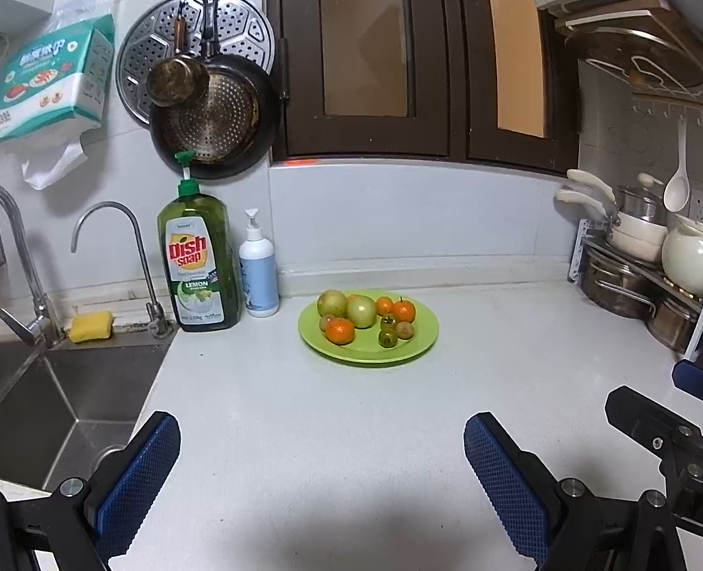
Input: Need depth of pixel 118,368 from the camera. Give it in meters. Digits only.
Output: 0.527
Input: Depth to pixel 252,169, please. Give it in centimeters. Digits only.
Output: 56.8
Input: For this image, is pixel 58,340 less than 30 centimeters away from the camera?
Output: No.
